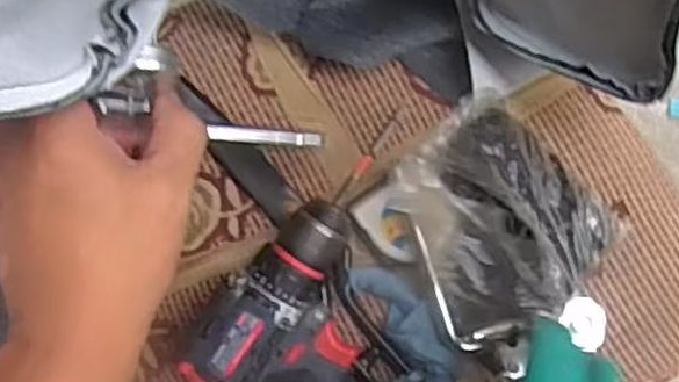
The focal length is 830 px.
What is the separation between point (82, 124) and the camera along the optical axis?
360 mm

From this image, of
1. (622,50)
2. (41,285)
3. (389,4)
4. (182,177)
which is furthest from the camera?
(389,4)

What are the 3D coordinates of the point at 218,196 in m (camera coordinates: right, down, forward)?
(-0.083, 0.004, 0.576)

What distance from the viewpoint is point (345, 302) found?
555 mm

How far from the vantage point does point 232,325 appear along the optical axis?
51.1 cm

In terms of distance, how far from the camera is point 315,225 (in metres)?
0.520

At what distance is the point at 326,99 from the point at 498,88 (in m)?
0.118

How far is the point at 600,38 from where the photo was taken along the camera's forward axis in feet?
1.508

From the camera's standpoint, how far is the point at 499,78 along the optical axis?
0.546 m

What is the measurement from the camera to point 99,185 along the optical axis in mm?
352

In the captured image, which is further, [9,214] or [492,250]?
[492,250]

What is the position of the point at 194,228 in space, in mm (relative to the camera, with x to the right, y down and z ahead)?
(-99, 25, 572)

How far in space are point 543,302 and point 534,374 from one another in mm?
74

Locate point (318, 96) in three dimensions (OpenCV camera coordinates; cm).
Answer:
(-1.4, -6.5, 57.7)

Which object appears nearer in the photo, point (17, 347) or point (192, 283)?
point (17, 347)

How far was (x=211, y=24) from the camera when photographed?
587 millimetres

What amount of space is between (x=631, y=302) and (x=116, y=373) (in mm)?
346

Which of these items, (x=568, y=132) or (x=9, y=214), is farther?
(x=568, y=132)

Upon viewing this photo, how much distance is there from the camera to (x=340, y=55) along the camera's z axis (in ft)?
1.791

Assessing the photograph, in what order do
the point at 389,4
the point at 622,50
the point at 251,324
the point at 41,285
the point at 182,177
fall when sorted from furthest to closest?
the point at 389,4
the point at 251,324
the point at 622,50
the point at 182,177
the point at 41,285

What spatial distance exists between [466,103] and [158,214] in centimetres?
24.2

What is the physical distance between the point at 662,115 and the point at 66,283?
2.606 ft

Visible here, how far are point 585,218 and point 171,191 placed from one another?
26.9 cm
